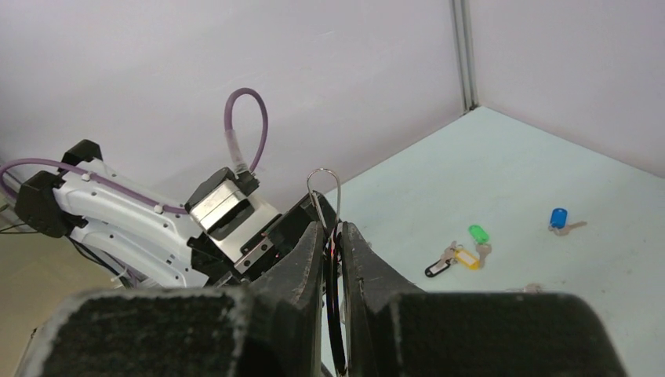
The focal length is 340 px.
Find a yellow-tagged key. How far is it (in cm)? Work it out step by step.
Pixel: (465, 257)
Endpoints: (455, 251), (478, 266)
Apparent size = √((478 − 455)² + (266 − 251)²) = 27 px
True size ≈ 4.5 cm
Depth = focal length × true size / apparent size = 340 × 4.5 / 27 = 56.7 cm
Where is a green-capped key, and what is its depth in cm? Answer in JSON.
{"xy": [478, 235], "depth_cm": 60.8}
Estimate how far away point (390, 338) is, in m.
0.033
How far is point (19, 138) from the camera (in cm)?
62.3
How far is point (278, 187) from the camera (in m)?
0.882
